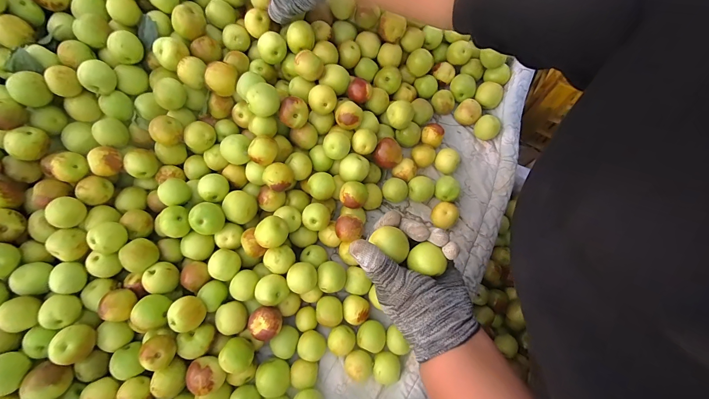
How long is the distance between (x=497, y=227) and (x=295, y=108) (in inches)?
12.53

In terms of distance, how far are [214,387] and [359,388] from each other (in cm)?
16.5

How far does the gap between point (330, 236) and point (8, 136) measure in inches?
14.66

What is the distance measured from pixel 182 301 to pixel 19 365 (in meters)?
0.169

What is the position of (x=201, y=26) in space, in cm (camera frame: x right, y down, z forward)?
(-19.3, -21.8, 40.8)

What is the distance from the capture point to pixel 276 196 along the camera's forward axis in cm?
40.9

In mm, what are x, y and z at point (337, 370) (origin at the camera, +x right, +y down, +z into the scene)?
(-21, 209, 396)

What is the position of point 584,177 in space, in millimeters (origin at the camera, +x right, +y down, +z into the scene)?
(165, -16, 233)

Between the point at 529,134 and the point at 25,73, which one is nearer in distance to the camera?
the point at 25,73

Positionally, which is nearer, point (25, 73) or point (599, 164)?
point (599, 164)

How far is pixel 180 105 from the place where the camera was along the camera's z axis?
0.406 m

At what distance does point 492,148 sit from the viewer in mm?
480

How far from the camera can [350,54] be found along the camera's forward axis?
0.453 metres

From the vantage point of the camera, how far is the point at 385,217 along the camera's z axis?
13.17 inches

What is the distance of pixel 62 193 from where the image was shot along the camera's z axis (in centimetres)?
36.8

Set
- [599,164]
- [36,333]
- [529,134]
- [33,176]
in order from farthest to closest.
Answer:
1. [529,134]
2. [33,176]
3. [36,333]
4. [599,164]

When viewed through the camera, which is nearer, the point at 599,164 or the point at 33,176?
the point at 599,164

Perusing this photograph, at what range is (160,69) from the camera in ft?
1.343

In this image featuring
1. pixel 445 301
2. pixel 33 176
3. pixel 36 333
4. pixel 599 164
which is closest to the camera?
pixel 599 164

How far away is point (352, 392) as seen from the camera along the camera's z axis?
1.280ft

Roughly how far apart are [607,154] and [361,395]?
35.7 cm

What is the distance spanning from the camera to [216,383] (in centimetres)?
35.2

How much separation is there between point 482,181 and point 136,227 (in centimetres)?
45.5
